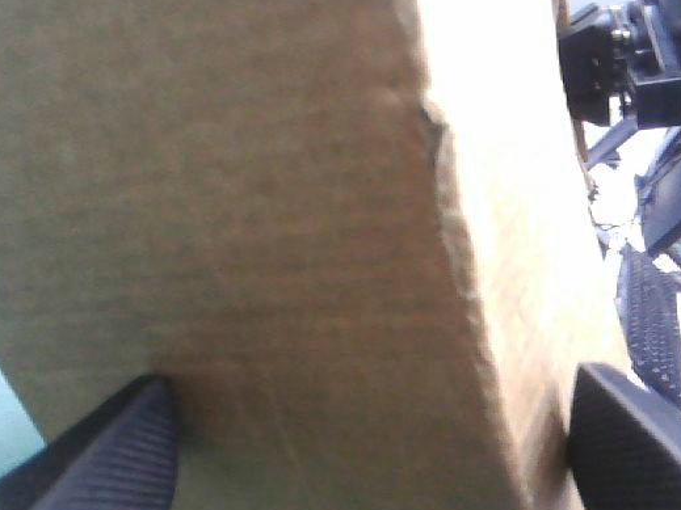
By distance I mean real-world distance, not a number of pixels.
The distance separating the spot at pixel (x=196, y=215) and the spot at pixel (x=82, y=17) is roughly 0.033 m.
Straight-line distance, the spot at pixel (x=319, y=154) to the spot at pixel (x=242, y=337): 0.037 m.
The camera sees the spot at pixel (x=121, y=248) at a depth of 0.112 m.
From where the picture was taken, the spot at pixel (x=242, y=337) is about 0.110 m away.
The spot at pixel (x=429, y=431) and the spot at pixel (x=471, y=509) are 0.016 m apart.
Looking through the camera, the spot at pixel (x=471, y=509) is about 0.107 m away.
